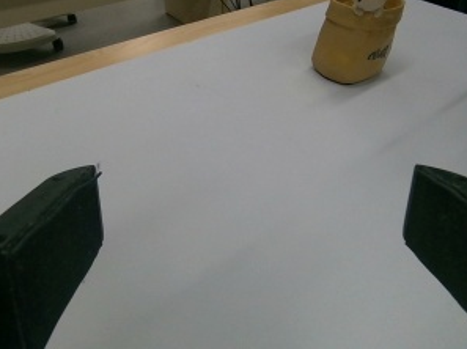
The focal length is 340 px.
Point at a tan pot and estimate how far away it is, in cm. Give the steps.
Location: (354, 43)
Edges: (324, 23), (390, 45)
Apparent span = √((390 - 324)² + (45 - 23)²) = 70 px
Real span ≈ 7.2 cm
Distance from the camera = focal length × real span / apparent span = 340 × 7.2 / 70 = 35.0 cm
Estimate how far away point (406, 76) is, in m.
0.381
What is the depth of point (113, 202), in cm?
25.3
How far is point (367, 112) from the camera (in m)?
0.332
